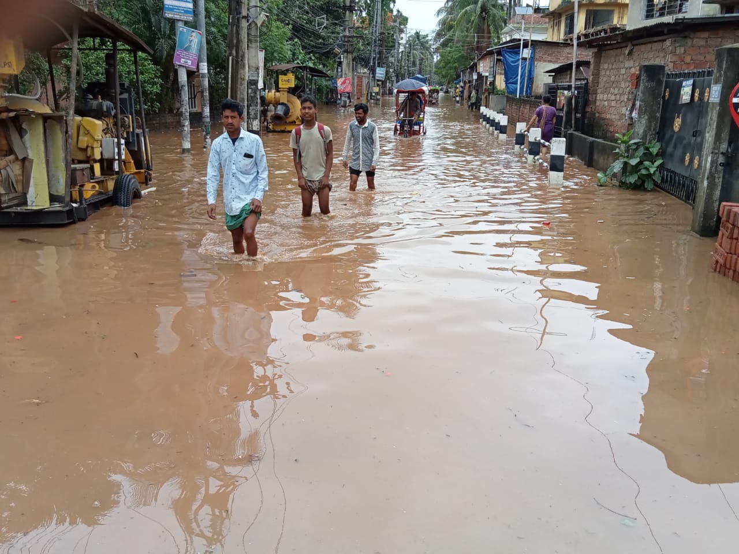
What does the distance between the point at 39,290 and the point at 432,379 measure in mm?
3571

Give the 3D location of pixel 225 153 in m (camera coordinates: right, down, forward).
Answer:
(-1.35, -1.16, 6.10)

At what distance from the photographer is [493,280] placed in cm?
589

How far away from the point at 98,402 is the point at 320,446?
4.35 ft

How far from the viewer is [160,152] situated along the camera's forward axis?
1698 centimetres

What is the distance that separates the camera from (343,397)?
3672 mm

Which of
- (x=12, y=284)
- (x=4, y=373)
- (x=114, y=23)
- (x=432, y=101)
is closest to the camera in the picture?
(x=4, y=373)

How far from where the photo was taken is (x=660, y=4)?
92.0 feet

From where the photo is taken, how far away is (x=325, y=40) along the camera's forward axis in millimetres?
45844

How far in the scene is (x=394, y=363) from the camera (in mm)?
4117

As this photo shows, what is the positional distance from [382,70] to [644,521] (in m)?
61.1

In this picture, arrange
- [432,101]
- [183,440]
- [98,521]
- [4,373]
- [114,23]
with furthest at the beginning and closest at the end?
[432,101] → [114,23] → [4,373] → [183,440] → [98,521]

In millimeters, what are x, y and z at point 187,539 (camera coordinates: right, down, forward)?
(-712, 1026, 2537)

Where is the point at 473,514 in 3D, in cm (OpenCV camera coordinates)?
(43, 98, 268)

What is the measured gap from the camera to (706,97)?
29.5 ft

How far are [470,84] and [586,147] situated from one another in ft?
172

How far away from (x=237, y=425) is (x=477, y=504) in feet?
4.32

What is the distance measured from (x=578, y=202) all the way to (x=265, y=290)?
6198 mm

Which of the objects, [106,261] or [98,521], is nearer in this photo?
[98,521]

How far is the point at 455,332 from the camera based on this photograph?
15.1 ft

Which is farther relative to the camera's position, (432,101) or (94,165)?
(432,101)

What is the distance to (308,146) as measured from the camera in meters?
8.12

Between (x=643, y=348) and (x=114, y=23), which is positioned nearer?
(x=643, y=348)
